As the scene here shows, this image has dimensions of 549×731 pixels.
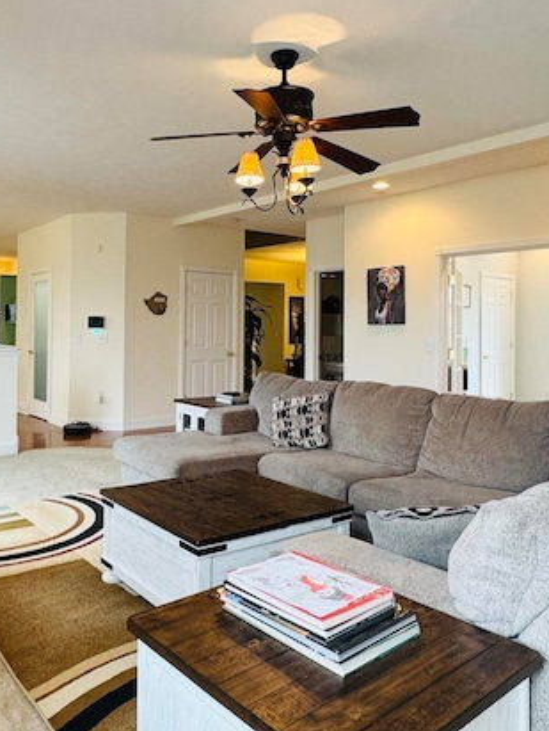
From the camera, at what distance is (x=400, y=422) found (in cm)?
388

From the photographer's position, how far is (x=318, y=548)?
2035 mm

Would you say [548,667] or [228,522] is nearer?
[548,667]

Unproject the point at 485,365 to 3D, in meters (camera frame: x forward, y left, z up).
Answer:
(6.95, -2.22, 0.05)

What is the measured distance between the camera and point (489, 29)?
282 cm

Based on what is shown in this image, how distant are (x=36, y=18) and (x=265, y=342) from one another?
9.31 metres

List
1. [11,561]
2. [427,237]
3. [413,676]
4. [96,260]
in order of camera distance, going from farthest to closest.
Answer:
[96,260], [427,237], [11,561], [413,676]

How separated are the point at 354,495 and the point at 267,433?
1252mm

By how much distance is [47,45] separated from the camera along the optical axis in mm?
2765

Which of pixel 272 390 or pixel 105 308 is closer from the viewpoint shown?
pixel 272 390

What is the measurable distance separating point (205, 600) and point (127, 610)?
1.45 m

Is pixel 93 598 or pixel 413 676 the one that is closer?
pixel 413 676

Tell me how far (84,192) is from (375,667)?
5.72m

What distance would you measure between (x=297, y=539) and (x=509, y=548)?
3.19 ft

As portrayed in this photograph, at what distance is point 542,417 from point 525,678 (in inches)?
90.3

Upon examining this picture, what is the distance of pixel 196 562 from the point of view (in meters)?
2.36

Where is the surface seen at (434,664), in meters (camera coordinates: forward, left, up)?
(1.27, -0.29, -0.56)

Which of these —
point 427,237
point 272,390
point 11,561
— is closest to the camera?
point 11,561

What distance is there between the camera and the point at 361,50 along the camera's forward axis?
9.74ft

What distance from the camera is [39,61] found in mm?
2943

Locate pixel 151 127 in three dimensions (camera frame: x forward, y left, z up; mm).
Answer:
(3997, 849, 1634)

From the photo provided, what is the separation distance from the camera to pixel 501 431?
343 cm

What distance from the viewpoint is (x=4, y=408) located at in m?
5.78
